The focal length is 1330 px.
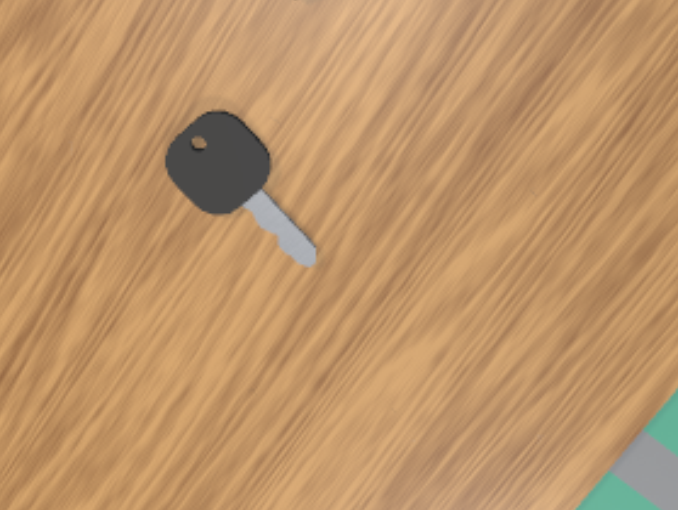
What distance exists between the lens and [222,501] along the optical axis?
38.9cm

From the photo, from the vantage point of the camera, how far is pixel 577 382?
0.372 metres

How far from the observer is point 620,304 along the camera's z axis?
364 millimetres

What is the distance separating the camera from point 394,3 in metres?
0.340

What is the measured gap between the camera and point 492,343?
369 mm

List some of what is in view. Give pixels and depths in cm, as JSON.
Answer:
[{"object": "key", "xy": [232, 178], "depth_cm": 35.3}]

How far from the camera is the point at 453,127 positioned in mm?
349
